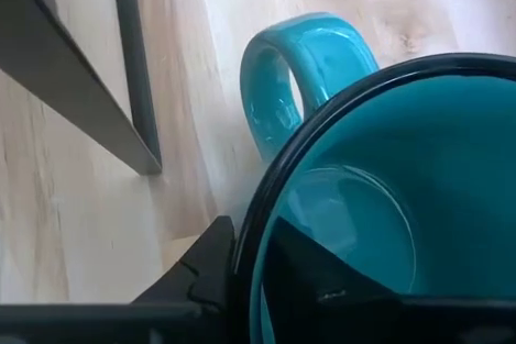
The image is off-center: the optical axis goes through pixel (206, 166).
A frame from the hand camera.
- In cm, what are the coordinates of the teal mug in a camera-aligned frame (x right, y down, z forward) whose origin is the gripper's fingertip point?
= (6.1, -1.4, 1.5)
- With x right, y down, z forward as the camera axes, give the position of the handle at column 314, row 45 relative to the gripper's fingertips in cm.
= (2.3, -5.6, 0.1)
